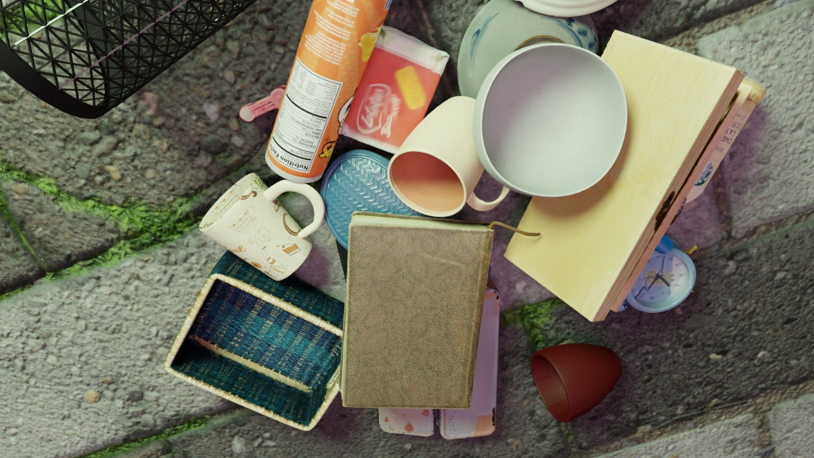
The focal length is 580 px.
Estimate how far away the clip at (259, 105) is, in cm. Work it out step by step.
Opposite edges: (239, 116), (284, 92)
Real span ≈ 5.3 cm
Span in pixels = √((284 − 239)² + (116 − 92)²) = 51 px
Distance = focal length × real span ÷ span in pixels = 580 × 5.3 ÷ 51 = 60.3 cm
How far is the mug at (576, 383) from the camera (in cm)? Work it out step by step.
Opposite edges: (531, 372), (622, 372)
Real span ≈ 11.1 cm
Span in pixels = 622 − 531 = 91 px
Distance = focal length × real span ÷ span in pixels = 580 × 11.1 ÷ 91 = 70.7 cm
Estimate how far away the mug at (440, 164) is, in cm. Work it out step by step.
Opposite edges: (447, 99), (489, 210)
Real span ≈ 11.6 cm
Span in pixels = √((489 − 447)² + (210 − 99)²) = 119 px
Distance = focal length × real span ÷ span in pixels = 580 × 11.6 ÷ 119 = 56.5 cm
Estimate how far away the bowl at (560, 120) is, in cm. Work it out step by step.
Opposite edges: (473, 120), (627, 120)
Real span ≈ 13.9 cm
Span in pixels = 627 − 473 = 154 px
Distance = focal length × real span ÷ span in pixels = 580 × 13.9 ÷ 154 = 52.4 cm
